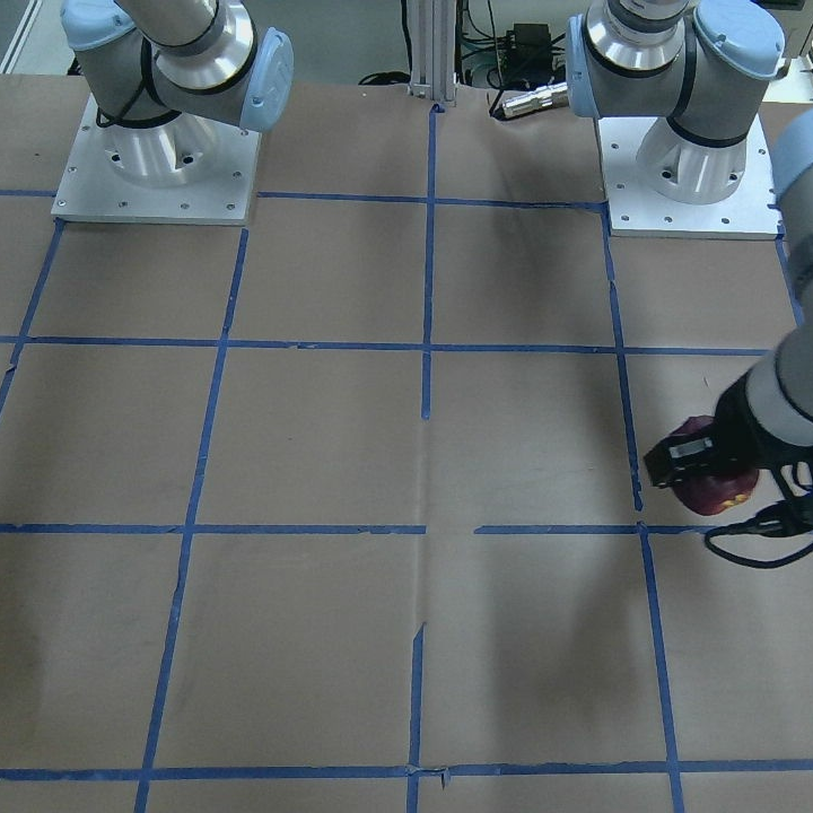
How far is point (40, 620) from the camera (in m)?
0.785
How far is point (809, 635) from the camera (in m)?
0.815
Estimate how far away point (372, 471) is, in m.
0.885
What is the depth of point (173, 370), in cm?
93.7
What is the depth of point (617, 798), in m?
0.731
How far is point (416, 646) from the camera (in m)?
0.794
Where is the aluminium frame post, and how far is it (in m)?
(431, 23), 1.090 m
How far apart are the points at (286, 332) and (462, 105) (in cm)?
47.0
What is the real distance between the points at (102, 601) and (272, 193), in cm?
58.0
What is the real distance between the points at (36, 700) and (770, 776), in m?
0.701
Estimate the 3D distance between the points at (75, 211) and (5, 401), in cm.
28.6
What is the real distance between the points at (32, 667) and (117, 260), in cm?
51.2
